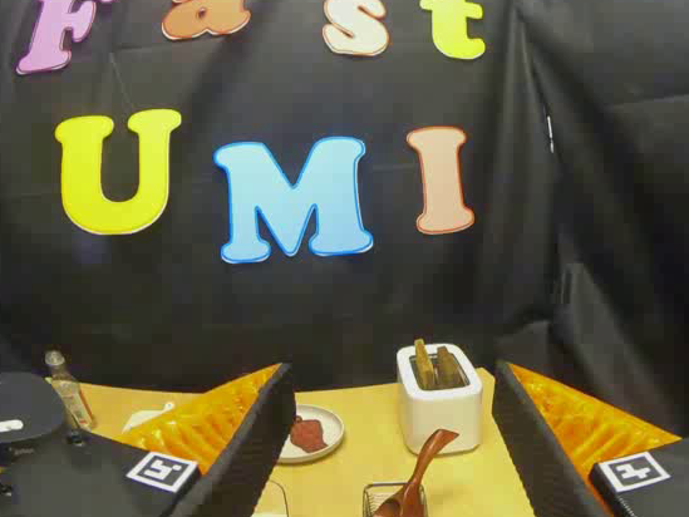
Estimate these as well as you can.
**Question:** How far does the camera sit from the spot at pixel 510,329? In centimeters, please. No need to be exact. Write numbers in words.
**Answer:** one hundred fifteen centimetres

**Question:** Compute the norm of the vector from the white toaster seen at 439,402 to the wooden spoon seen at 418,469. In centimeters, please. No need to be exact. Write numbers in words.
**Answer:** sixteen centimetres

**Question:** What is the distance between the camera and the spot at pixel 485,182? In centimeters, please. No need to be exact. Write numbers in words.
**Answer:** one hundred eleven centimetres

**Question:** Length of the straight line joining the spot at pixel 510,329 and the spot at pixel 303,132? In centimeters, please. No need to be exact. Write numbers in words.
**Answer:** eighty-nine centimetres

